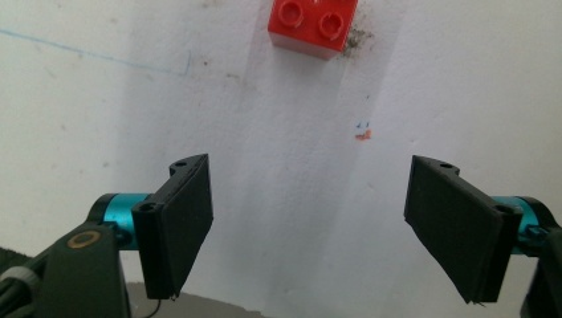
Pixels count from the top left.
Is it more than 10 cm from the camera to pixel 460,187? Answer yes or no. no
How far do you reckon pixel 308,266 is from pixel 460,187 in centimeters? approximately 12.5 cm
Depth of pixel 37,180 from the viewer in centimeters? approximately 17.2 cm
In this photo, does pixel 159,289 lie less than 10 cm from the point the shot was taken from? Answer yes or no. yes
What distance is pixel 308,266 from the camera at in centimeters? approximately 18.2 cm
